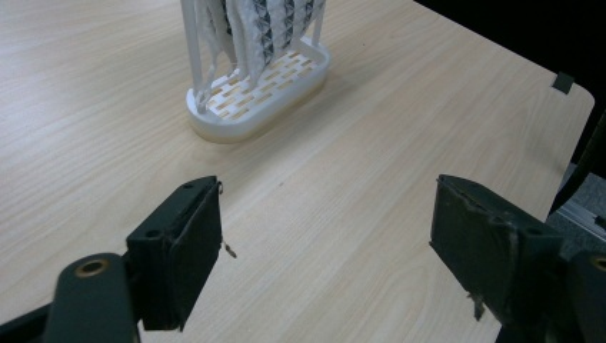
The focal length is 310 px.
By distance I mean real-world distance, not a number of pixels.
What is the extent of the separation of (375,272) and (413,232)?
0.051 meters

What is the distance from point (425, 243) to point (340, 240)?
69 mm

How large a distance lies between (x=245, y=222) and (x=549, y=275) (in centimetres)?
19.8

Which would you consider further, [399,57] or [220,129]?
[399,57]

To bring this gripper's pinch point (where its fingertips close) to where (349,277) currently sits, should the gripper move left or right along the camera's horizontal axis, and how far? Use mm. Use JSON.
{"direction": "right", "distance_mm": 24}

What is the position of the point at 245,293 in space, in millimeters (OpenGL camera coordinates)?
(-39, -81, -206)

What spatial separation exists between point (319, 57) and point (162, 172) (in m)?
0.200

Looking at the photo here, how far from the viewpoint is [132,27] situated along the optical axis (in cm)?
35.3

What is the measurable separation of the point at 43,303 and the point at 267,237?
141 mm

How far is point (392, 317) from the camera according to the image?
211mm

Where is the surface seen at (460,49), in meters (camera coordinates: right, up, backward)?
(0.219, 0.170, -0.427)

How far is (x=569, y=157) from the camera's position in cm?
33.0

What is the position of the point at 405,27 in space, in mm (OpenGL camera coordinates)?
(146, 205, -440)

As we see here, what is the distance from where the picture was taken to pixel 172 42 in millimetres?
348

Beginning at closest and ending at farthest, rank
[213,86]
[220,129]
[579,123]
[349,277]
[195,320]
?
[195,320], [349,277], [220,129], [213,86], [579,123]

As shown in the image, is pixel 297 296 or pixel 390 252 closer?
pixel 297 296

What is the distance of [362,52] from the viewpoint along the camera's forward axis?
0.389 m

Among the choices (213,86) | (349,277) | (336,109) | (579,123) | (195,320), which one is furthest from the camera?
(579,123)

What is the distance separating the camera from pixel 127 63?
31.8 centimetres

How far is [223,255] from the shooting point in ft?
0.717

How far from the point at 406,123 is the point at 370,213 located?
0.399 feet

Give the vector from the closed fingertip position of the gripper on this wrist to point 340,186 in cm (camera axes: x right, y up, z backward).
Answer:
(2.3, -0.5, -15.4)

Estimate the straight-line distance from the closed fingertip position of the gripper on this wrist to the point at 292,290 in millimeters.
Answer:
124

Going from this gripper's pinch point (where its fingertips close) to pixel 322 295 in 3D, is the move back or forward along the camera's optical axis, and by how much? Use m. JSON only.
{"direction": "forward", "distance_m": 0.099}

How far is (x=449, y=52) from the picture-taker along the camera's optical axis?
16.46 inches

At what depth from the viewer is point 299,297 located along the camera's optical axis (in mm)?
209

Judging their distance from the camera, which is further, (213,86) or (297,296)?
(213,86)
